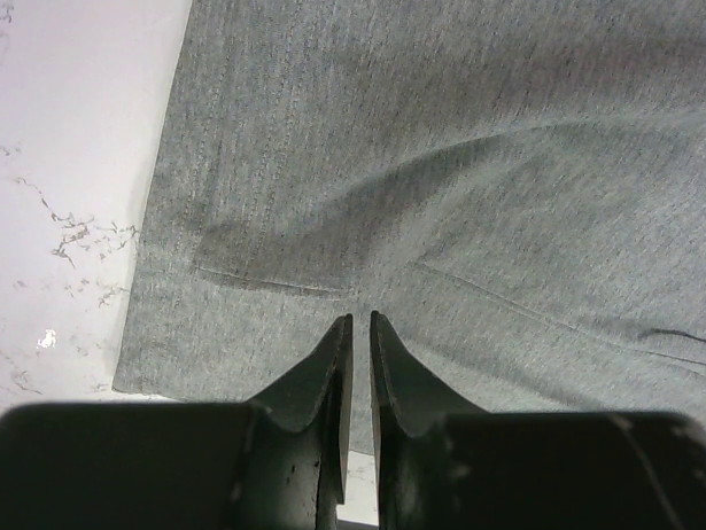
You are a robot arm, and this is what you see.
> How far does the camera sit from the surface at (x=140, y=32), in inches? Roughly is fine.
Depth: 6 in.
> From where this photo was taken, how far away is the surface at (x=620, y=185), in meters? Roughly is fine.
It's 0.17 m away.
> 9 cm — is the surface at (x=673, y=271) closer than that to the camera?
No.
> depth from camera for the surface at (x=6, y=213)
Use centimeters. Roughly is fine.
Roughly 18 cm from the viewpoint.
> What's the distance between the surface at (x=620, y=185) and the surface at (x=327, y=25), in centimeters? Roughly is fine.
About 12 cm, straight-line.
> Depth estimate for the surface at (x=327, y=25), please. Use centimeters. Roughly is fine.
It's roughly 14 cm from the lens.
